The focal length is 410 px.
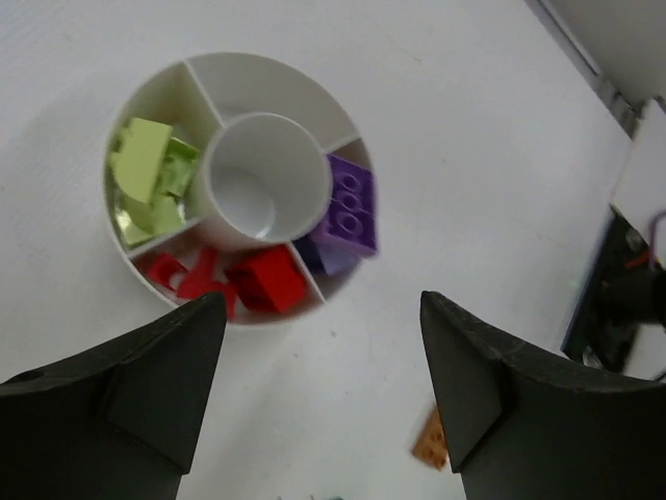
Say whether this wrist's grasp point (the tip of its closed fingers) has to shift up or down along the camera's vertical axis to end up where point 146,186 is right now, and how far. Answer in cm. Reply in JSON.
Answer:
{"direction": "up", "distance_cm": 4.9}

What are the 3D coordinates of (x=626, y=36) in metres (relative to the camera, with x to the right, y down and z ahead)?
(0.376, -0.283, 0.522)

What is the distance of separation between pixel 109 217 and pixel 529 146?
42.9 cm

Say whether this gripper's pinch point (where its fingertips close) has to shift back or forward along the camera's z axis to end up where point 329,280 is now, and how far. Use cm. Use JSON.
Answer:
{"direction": "forward", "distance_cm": 8.8}

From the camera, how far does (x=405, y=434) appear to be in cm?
35.5

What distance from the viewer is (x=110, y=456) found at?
0.08 meters

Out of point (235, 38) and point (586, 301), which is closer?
point (235, 38)

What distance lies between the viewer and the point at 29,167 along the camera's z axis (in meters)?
0.25

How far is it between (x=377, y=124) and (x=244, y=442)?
0.929ft

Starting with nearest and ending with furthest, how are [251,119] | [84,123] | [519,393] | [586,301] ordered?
[519,393] < [251,119] < [84,123] < [586,301]

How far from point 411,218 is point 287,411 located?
198 millimetres

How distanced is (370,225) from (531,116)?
342mm

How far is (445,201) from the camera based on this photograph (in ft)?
1.29

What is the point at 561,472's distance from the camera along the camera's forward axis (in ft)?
0.20

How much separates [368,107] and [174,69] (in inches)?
7.83

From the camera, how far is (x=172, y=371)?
105 millimetres

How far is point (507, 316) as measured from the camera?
0.42 meters

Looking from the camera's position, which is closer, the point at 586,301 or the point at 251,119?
the point at 251,119

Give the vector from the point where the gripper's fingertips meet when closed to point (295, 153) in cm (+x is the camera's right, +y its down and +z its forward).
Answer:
(-1.6, -7.0, 6.5)

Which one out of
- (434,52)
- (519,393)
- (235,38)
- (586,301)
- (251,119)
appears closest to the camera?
(519,393)

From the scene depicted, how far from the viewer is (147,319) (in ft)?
0.90

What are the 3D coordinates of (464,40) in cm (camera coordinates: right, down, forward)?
(13.4, -22.5, 42.2)

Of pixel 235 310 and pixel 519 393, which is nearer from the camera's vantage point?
pixel 519 393

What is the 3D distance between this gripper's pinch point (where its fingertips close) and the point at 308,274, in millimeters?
74

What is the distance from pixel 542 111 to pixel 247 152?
0.39 meters

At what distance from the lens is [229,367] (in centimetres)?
29.4

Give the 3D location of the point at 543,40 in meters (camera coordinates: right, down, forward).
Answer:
(0.247, -0.256, 0.478)
